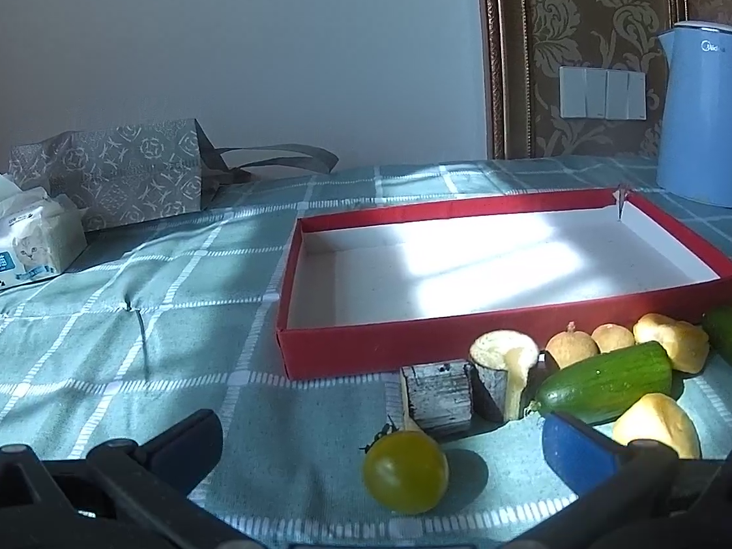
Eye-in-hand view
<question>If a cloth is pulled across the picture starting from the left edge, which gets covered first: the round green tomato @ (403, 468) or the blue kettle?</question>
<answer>The round green tomato</answer>
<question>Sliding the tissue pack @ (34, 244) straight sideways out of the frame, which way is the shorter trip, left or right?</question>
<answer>Left</answer>
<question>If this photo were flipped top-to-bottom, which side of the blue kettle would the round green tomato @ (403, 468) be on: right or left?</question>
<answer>Left</answer>
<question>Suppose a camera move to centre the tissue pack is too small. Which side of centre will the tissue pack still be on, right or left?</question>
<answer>Left</answer>
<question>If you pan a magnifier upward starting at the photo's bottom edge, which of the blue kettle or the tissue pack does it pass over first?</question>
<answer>The tissue pack</answer>
